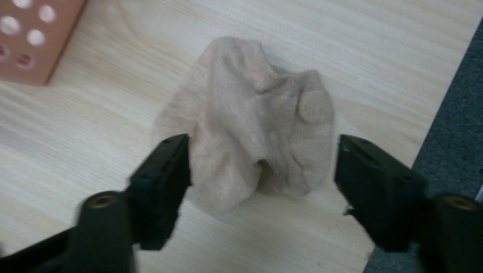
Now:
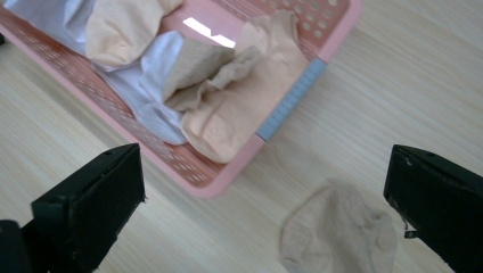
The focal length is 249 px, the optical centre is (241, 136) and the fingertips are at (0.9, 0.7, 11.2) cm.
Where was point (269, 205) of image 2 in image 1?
[129, 101]
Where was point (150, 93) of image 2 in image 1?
out of view
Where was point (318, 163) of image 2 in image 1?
[193, 16]
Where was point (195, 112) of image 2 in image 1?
out of view
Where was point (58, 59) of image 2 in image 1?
out of view
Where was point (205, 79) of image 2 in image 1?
out of view
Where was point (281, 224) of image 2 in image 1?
[152, 125]
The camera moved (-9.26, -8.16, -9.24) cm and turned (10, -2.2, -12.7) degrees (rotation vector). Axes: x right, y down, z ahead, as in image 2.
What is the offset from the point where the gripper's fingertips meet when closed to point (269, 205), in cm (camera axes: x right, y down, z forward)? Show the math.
Same point in image 1: (129, 101)
Lens distortion: small
With the camera's turn undone = (129, 101) rotated by (-10, 2.2, 12.7) degrees = (147, 123)
Shift in x = 147 − 269 = -122 px
Pixels from centre = 147 − 241 = -94 px
Depth = (focal length × move right − pixels from centre × move ahead) ÷ shift = (249 × (-9.26) − (-94) × (-9.24)) ÷ (-122) = (-2305.74 − 868.56) ÷ (-122) = -3174.3 ÷ (-122) = 26.0 cm
Right of the camera = (x − centre x) × depth ÷ focal length = (269 − 241) × 26.0 ÷ 249 = 2.9 cm
Down from the camera = (y − centre y) × depth ÷ focal length = (205 − 136) × 26.0 ÷ 249 = 7.2 cm
From the fingertips = (right, down, depth) − fingertips = (2.9, 7.2, 26.0) − (0.9, 0.7, 11.2) = (2.0, 6.5, 14.8) cm
Would the fingertips close on that exact spot? no
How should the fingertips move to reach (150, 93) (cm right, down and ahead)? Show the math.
Same point in image 1: out of view, so can't triangulate
Depth by eye ≈ 24.8 cm
Right of the camera = (x − centre x) × depth ÷ focal length = (150 − 241) × 24.8 ÷ 249 = -9.1 cm
Down from the camera = (y − centre y) × depth ÷ focal length = (93 − 136) × 24.8 ÷ 249 = -4.3 cm
From the fingertips = (right, down, depth) − fingertips = (-9.1, -4.3, 24.8) − (0.9, 0.7, 11.2) = (-10.0, -5.0, 13.6) cm
Would the fingertips close on that exact spot? no
